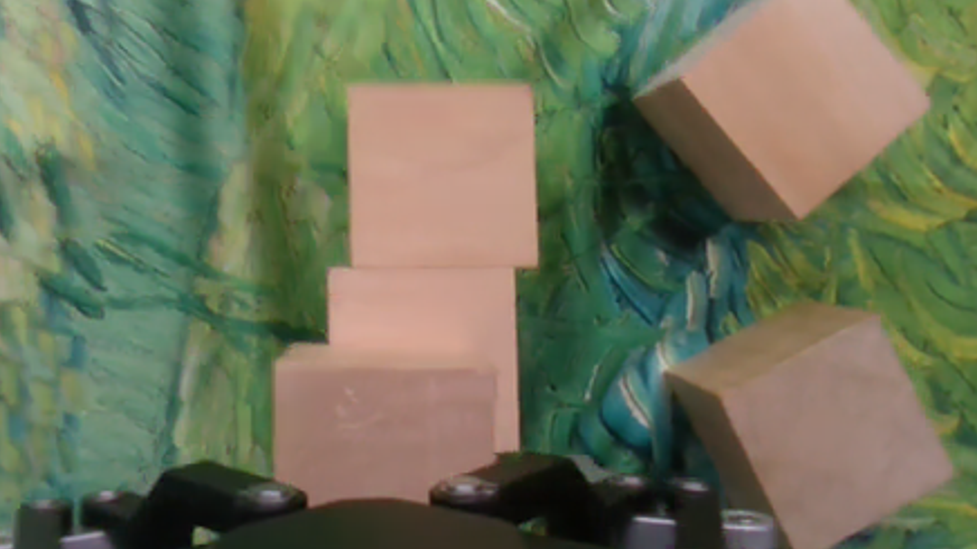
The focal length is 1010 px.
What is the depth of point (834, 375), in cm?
32.3
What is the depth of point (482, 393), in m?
0.28
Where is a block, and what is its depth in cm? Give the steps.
Pixel: (789, 97)
Edge pixels: (698, 174), (872, 29)
Size in the image = √((872 - 698)² + (174 - 29)²) = 226 px
True size ≈ 7.5 cm
Distance from the camera = focal length × true size / size in the image = 1010 × 7.5 / 226 = 33.5 cm
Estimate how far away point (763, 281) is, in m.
0.38
